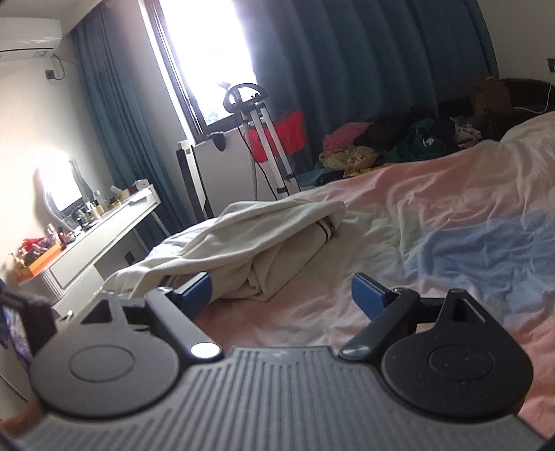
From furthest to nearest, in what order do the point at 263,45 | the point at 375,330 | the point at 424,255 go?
1. the point at 263,45
2. the point at 424,255
3. the point at 375,330

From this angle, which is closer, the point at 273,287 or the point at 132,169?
the point at 273,287

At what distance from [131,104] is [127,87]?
0.611 ft

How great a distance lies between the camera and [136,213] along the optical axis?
161.9cm

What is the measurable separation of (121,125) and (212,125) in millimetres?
894

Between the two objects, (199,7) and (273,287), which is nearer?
(273,287)

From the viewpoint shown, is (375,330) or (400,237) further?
(400,237)

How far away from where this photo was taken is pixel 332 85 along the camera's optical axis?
1505 millimetres

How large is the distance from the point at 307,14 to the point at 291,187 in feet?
3.84

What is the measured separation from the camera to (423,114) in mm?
1241

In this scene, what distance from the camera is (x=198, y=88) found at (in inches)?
70.90

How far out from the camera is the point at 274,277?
1.460 feet

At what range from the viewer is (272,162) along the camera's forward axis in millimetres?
1248

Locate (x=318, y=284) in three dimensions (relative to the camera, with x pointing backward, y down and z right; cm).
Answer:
(-42.2, 11.4, 5.9)

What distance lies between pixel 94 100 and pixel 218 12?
1.40m

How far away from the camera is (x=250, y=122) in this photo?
4.067 feet

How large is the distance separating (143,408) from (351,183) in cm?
64.5

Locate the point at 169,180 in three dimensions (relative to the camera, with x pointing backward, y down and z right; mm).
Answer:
(-2007, -310, -966)

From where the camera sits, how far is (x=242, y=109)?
3.768 feet

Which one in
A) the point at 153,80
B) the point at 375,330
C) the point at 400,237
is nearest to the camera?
the point at 375,330

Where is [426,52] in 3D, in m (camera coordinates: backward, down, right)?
(-1.255, -1.089, 0.944)

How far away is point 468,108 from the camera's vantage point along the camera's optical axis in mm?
1281

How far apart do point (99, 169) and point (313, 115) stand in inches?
78.78
